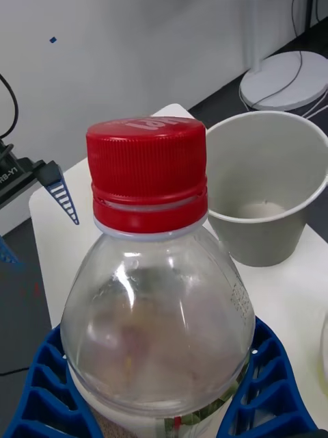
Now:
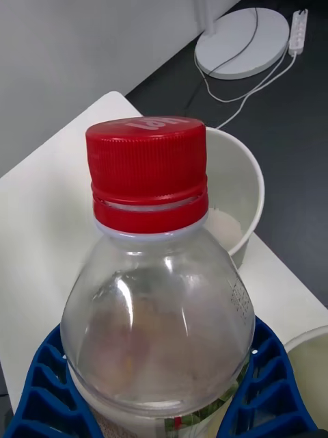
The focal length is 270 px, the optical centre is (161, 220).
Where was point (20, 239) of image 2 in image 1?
[80, 222]
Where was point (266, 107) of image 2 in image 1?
hidden
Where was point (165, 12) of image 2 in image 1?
[215, 51]
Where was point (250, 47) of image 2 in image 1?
[294, 84]
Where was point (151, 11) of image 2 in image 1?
[203, 49]
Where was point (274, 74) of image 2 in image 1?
[317, 108]
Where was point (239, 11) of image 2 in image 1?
[284, 53]
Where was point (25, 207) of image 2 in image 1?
[86, 195]
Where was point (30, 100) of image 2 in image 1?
[88, 117]
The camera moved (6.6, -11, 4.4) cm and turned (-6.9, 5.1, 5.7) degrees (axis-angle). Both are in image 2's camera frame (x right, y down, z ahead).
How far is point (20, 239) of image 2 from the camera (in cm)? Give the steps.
Same point in image 1: (80, 222)
Lens distortion: small
With the camera's turn undone = (80, 222) rotated by (6.9, -5.1, -5.7) degrees = (52, 199)
Parallax in y = 199 - 239 = -40 px
Pixels from centre = 199 - 220 = -21 px
Depth = (focal length · move down - pixels from centre · move ahead) / parallax = (270 · (-11) - (-21) · 4.4) / (-40) = (-2970 - (-92.4)) / (-40) = -2877.6 / (-40) = 71.9 cm
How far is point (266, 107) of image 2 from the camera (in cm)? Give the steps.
Same point in image 1: hidden, so can't triangulate
Estimated depth ≈ 147.8 cm
